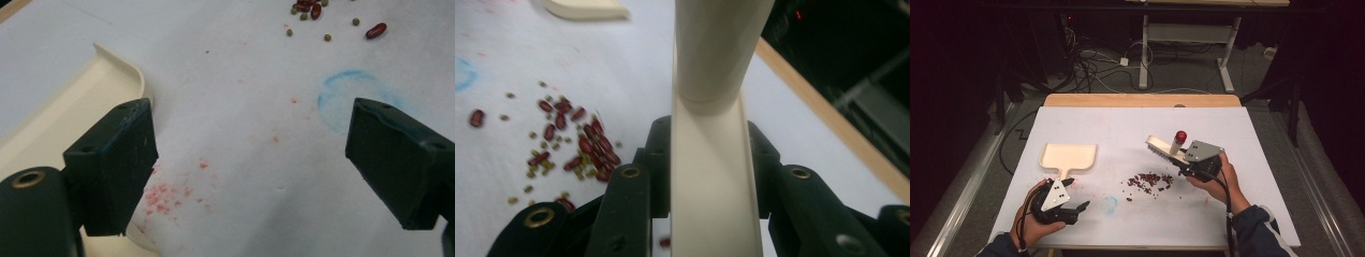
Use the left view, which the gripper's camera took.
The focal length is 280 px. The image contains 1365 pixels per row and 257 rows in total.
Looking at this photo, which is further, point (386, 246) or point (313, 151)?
point (313, 151)

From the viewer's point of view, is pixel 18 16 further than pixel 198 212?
Yes

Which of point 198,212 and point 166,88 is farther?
point 166,88

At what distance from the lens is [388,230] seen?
0.12m

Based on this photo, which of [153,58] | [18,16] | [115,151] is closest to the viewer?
[115,151]

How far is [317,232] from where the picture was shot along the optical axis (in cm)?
13.1

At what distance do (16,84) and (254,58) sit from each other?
0.23m

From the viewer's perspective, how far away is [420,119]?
5.76 inches

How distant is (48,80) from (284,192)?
0.761ft

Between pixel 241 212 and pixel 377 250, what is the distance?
0.217 feet

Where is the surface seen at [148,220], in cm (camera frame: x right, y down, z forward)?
(-4.4, 5.2, 15.7)

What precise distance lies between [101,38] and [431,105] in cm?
27.1

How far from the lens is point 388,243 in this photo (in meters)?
0.12

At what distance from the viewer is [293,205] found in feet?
0.46

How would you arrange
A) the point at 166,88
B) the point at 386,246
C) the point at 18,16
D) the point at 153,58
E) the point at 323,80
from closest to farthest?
the point at 386,246 → the point at 323,80 → the point at 166,88 → the point at 153,58 → the point at 18,16

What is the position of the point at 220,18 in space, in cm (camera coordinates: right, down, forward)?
(-0.6, -9.3, 23.7)

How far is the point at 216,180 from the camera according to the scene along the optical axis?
0.16 metres

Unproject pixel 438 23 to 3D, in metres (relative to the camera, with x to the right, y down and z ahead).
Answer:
(0.139, -0.069, 0.176)

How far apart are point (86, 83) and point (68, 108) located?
1.01 inches

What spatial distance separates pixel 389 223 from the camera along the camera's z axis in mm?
125

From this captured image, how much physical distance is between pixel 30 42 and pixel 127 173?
0.29 meters

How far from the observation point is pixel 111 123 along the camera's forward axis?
0.294 feet

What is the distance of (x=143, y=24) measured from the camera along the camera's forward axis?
262 millimetres
